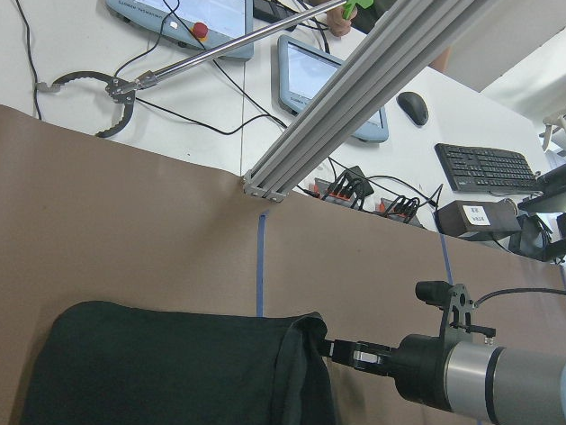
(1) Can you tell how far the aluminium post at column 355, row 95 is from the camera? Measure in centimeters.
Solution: 45.9
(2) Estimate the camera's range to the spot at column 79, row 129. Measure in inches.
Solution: 26.1
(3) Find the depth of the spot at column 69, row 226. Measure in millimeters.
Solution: 489
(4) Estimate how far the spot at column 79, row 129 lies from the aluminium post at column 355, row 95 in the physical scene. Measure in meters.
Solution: 0.451
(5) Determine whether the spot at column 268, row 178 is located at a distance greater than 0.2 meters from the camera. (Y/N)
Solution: Y
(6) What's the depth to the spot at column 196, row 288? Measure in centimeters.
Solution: 53.4
